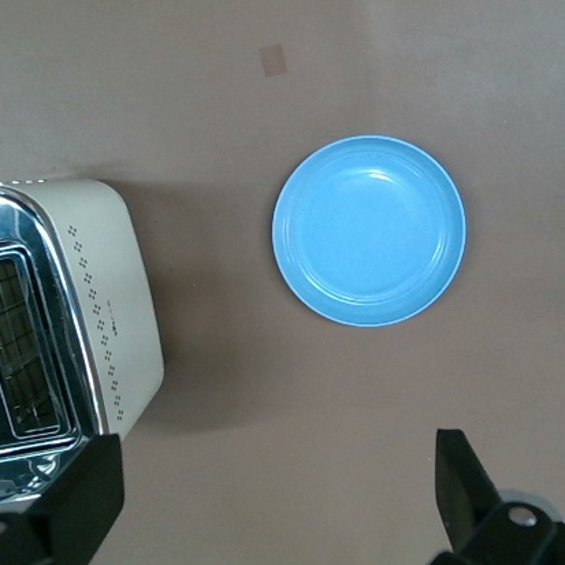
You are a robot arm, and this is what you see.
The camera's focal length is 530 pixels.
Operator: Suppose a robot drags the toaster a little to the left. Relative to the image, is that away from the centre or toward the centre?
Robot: away from the centre
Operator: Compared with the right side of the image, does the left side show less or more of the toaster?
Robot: more
